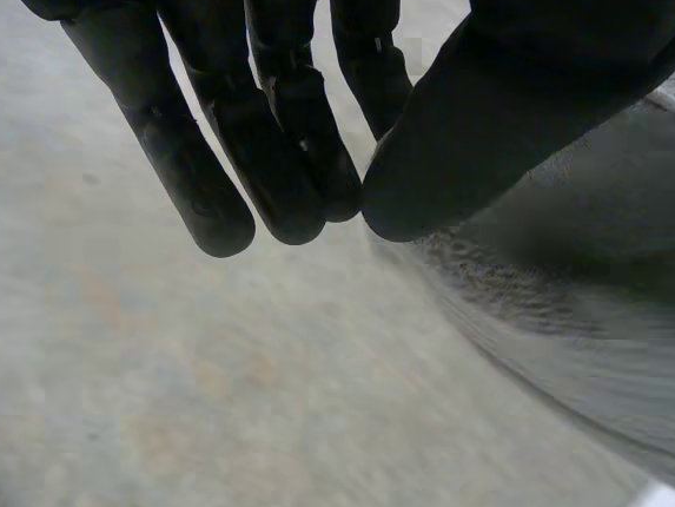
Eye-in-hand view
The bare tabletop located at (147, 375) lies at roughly 55 centimeters from the camera.
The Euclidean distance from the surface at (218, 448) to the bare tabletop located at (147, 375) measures 12 centimeters.
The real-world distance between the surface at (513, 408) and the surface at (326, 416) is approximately 23 centimeters.
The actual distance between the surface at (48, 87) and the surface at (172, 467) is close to 51 centimeters.
